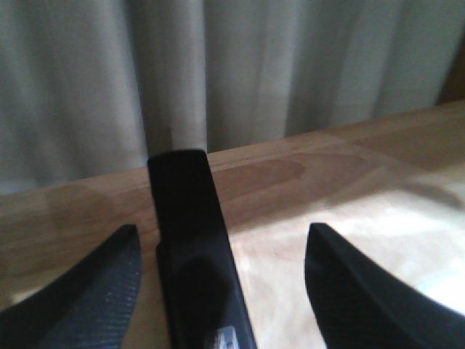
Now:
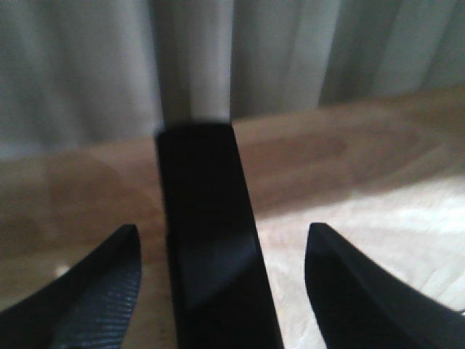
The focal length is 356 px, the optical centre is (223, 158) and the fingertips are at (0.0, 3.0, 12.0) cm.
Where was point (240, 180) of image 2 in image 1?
[214, 195]
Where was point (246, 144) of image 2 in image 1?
[219, 170]
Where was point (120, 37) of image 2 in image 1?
[108, 83]
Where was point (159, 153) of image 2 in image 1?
[149, 174]
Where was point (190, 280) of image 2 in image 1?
[178, 271]
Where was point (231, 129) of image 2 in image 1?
[205, 155]
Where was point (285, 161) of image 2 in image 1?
[253, 184]
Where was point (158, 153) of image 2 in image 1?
[148, 173]
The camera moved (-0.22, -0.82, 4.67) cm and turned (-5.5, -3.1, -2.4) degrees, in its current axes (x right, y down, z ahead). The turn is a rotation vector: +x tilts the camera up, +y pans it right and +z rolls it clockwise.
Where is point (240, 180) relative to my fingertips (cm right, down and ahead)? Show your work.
Match in image 1: (214, 195)
Lens distortion: small, but the point shifts too little to triangulate reliably
Depth ≈ 14.9 cm
Right of the camera = (x - centre x) × depth / focal length = (240 - 223) × 14.9 / 356 = 0.7 cm
Down from the camera = (y - centre y) × depth / focal length = (180 - 158) × 14.9 / 356 = 0.9 cm
Offset = (right, down, depth) - fingertips = (0.7, 0.9, 14.9) - (0.0, 3.0, 12.0) = (0.7, -2.1, 2.9) cm
Between the fingers? no
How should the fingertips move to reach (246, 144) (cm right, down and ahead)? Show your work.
Match in image 1: (219, 170)
Lens distortion: small
With the camera's turn undone = (219, 170) rotated by (5.5, 3.1, 2.4) degrees = (239, 136)
Shift in y = 136 - 144 = -8 px, too small to triangulate
Depth ≈ 26.9 cm
Right of the camera = (x - centre x) × depth / focal length = (246 - 223) × 26.9 / 356 = 1.7 cm
Down from the camera = (y - centre y) × depth / focal length = (144 - 158) × 26.9 / 356 = -1.1 cm
Offset = (right, down, depth) - fingertips = (1.7, -1.1, 26.9) - (0.0, 3.0, 12.0) = (1.7, -4.1, 14.9) cm
Between the fingers? no
